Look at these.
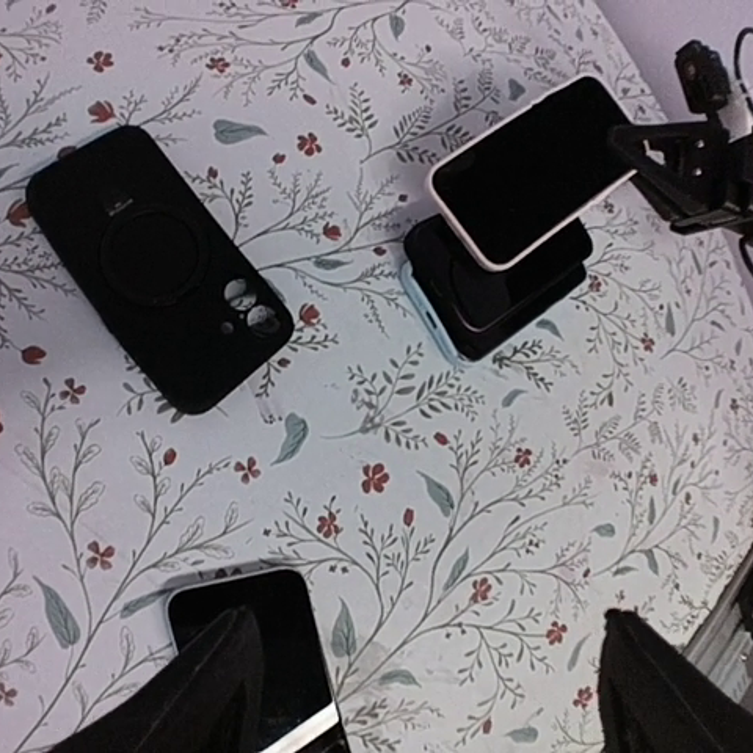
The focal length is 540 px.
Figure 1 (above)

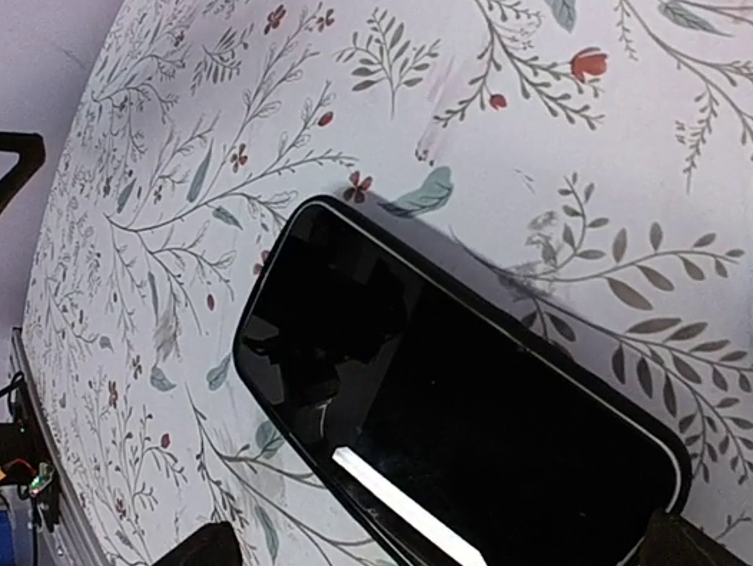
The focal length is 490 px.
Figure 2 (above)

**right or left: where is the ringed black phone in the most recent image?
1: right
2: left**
1: right

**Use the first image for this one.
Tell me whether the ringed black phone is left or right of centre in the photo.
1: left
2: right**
1: left

